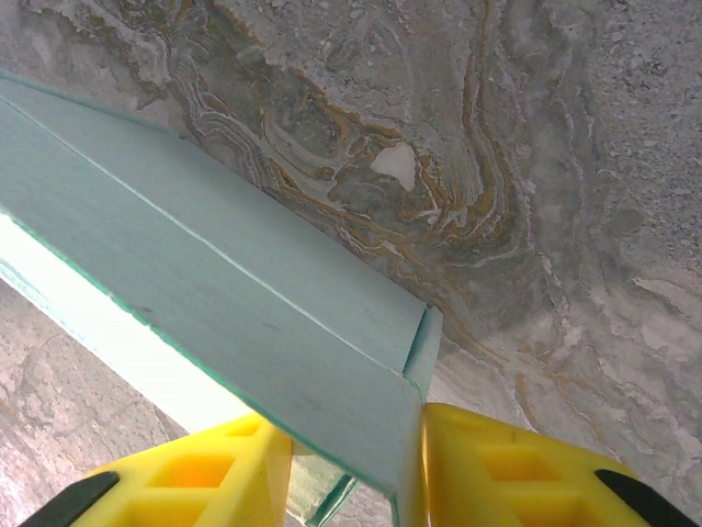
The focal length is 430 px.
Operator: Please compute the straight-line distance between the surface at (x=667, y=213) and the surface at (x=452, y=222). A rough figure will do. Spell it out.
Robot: nine centimetres
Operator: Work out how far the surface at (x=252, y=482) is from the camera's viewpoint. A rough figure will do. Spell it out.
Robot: six centimetres
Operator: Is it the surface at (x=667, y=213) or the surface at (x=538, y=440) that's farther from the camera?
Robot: the surface at (x=667, y=213)
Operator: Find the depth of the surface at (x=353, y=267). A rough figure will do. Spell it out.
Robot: eighteen centimetres
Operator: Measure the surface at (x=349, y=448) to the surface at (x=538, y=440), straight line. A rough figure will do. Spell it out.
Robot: three centimetres
